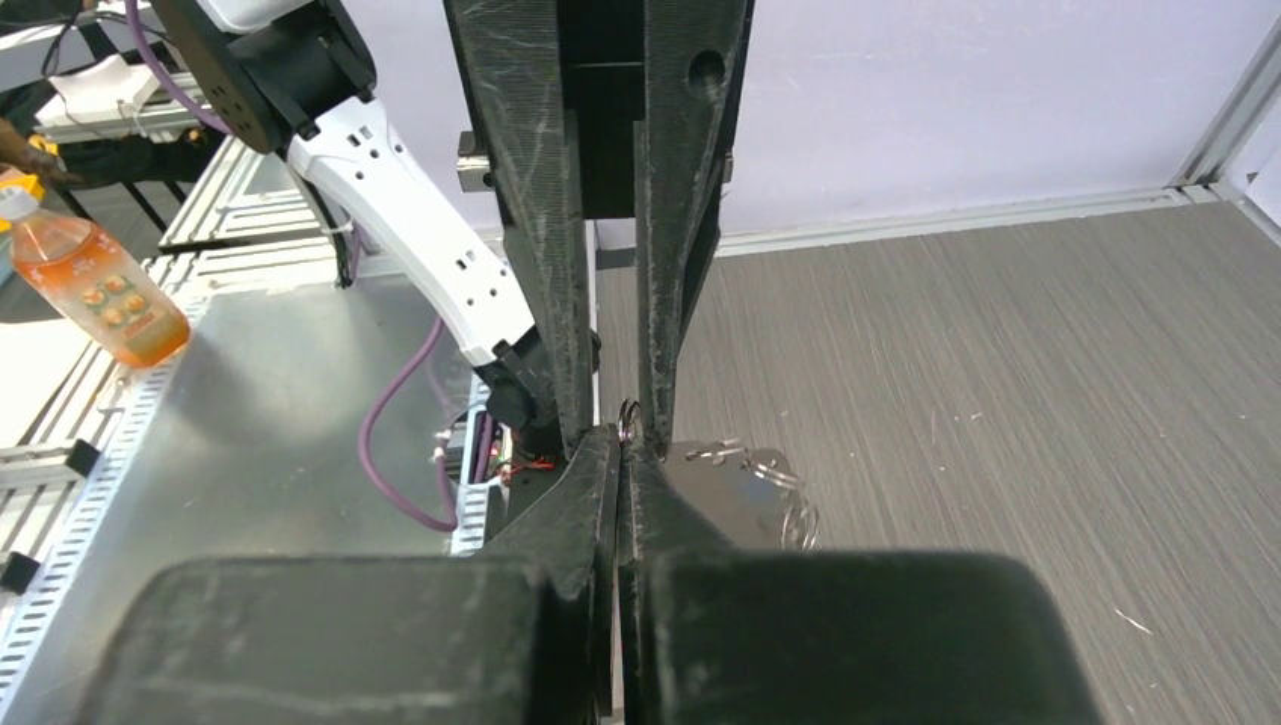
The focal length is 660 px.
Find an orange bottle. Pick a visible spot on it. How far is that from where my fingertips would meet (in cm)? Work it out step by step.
Where the fingertips would meet: pixel (619, 450), depth ≈ 14.9 cm
Orange bottle: pixel (98, 287), depth ≈ 62.5 cm
Ahead = object depth - fingertip depth = 62.5 - 14.9 = 47.6 cm
Right of the fingertips ≈ -51.3 cm
Down from the fingertips ≈ -9.8 cm
Total distance = √(ahead² + right² + down²) = √(47.6² + (-51.3)² + (-9.8)²) = 70.7 cm
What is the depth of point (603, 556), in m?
0.081
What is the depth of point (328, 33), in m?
0.410
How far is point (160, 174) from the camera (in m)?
1.152
